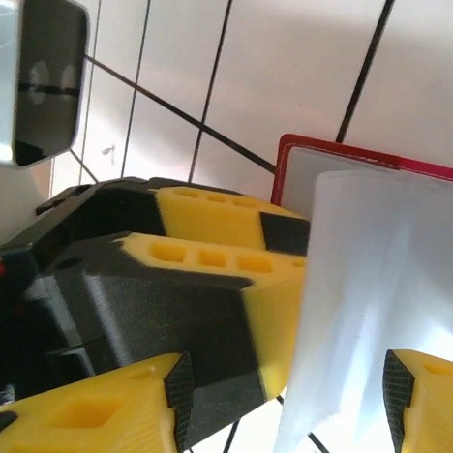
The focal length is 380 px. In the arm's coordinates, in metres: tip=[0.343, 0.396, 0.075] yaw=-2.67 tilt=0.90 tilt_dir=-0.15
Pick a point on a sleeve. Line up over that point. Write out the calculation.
Sleeve: pixel (425, 275)
Going straight down, the gripper lands at: (409, 326)
Offset right in the image ~ 0.006 m
Offset up in the image ~ 0.019 m
Image right, in the arm's axes = (cos(yaw), sin(yaw)) = (cos(-2.67), sin(-2.67)) = (-0.891, -0.454)
Image up, in the arm's axes = (-sin(yaw), cos(yaw)) = (0.454, -0.891)
Move = offset right * image right + offset up * image up = 0.006 * (-0.891, -0.454) + 0.019 * (0.454, -0.891) = (0.003, -0.020) m
New position = tip + move = (0.343, 0.396) + (0.003, -0.020) = (0.346, 0.376) m
Distance to move = sqrt(0.003**2 + (-0.020)**2) = 0.02022 m
Lined up already (within 0.02 m)? 0.02022 >= 0.02, so no
